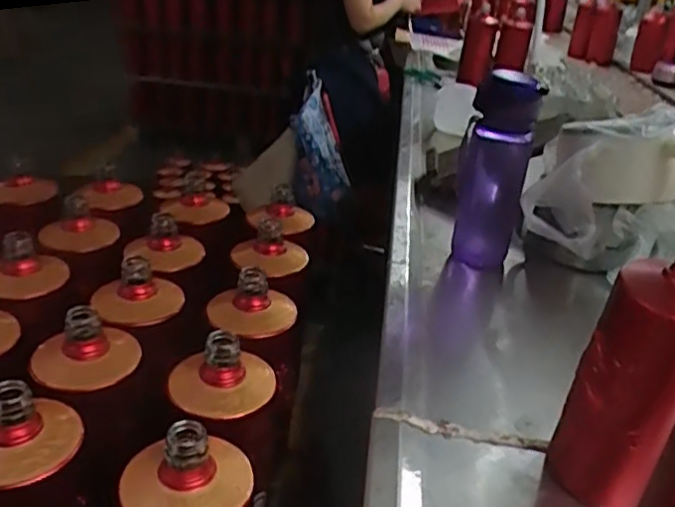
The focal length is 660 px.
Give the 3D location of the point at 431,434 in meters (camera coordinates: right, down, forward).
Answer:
(0.077, 0.149, 0.542)

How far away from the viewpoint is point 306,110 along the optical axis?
4.384 ft

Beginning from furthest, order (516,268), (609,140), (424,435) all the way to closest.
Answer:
(516,268) → (609,140) → (424,435)

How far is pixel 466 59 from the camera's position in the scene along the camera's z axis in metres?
1.791

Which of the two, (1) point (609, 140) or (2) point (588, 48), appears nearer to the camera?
(1) point (609, 140)

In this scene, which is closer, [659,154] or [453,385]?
[453,385]

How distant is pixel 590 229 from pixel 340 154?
2.471 feet

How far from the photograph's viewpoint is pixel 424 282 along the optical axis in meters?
0.777

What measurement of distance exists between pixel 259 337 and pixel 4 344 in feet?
0.652

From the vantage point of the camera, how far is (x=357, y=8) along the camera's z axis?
234.4cm

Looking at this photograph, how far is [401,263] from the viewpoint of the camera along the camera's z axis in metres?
0.785

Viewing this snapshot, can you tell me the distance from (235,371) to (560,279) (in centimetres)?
52.5

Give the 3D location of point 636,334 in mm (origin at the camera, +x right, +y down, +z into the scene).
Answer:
(200, 54, 441)

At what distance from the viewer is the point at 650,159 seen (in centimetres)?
76.0

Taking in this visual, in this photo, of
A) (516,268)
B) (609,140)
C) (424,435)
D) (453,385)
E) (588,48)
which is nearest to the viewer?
(424,435)

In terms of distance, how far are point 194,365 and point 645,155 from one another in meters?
0.561

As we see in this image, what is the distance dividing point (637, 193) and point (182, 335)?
0.549 meters

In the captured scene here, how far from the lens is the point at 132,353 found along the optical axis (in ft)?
1.688

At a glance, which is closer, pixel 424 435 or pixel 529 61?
pixel 424 435

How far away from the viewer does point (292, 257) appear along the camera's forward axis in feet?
2.214

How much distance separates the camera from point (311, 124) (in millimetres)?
1372

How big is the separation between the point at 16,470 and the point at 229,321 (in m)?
0.219

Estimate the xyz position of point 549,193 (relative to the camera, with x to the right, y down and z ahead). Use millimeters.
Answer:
(248, -70, 772)
